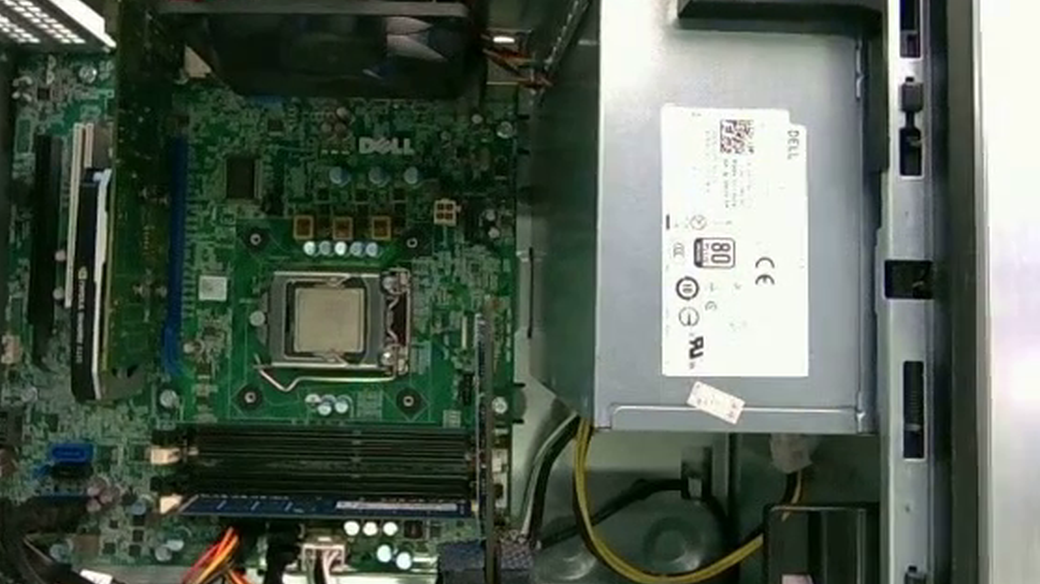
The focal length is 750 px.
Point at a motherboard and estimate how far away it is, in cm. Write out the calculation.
Position in the image: (260, 307)
Edge pixels: (10, 281), (513, 325)
Apparent size = sqrt((513 - 10)^2 + (325 - 281)^2) = 505 px
True size: about 24.1 cm
Distance = focal length * true size / apparent size = 750 * 24.1 / 505 = 35.8 cm
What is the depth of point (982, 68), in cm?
20.0
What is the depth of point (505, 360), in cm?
35.1
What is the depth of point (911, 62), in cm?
20.7
